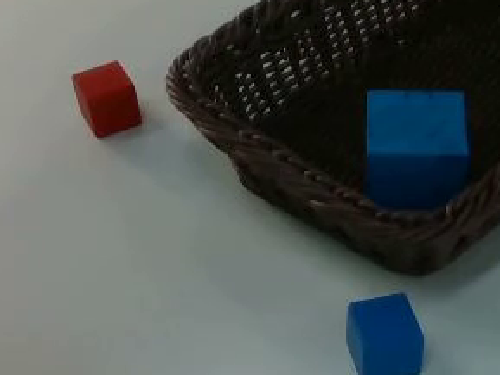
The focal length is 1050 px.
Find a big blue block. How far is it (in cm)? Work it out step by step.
Location: (416, 127)
Edges: (368, 149), (468, 151)
Size in the image = √((468 − 368)² + (151 − 149)²) = 100 px
Actual size ≈ 4.8 cm
Distance from the camera = focal length × actual size / size in the image = 1050 × 4.8 / 100 = 50.4 cm
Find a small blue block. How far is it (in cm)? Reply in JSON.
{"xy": [384, 339], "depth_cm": 48.2}
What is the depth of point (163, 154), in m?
0.617
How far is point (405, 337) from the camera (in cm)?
48.3
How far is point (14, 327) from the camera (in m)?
0.529
